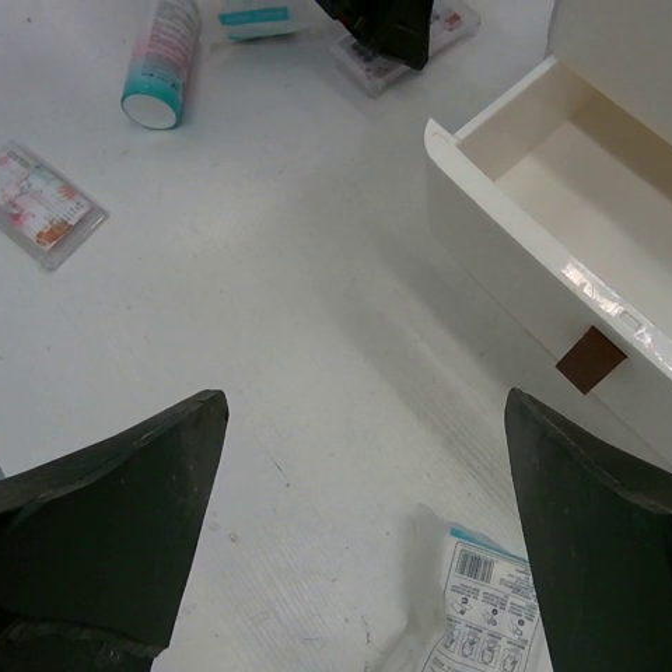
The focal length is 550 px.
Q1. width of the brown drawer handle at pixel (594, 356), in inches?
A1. Probably around 0.8 inches.

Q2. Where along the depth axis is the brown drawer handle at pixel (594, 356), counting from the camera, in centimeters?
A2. It's 24.7 centimeters away.

